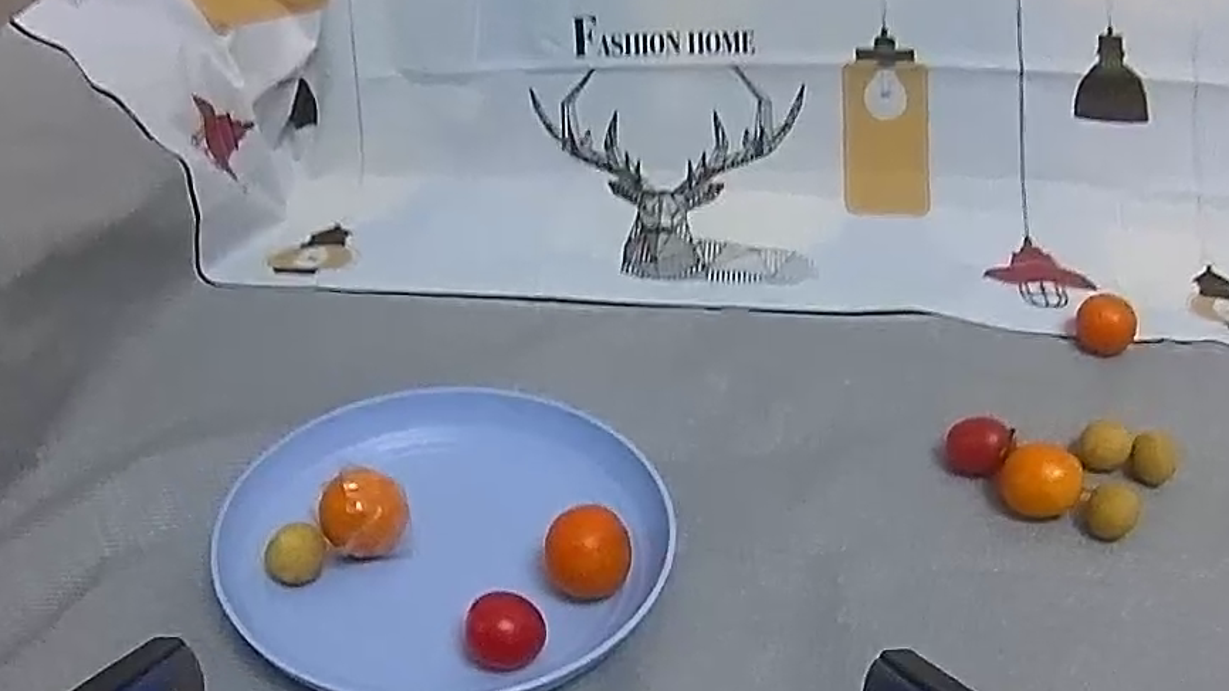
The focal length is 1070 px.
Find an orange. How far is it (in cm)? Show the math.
Pixel: (588, 548)
Endpoints: (588, 504), (588, 600)
Size in pixels = 600 - 504 = 96 px
Physical size: about 3.9 cm
Depth = focal length * physical size / size in pixels = 1070 * 3.9 / 96 = 43.5 cm
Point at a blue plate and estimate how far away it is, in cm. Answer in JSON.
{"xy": [486, 464], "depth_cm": 50.6}
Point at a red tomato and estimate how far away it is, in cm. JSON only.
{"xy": [501, 625], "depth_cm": 40.2}
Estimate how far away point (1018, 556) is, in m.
0.438
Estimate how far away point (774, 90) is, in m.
0.698
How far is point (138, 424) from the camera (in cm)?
54.1
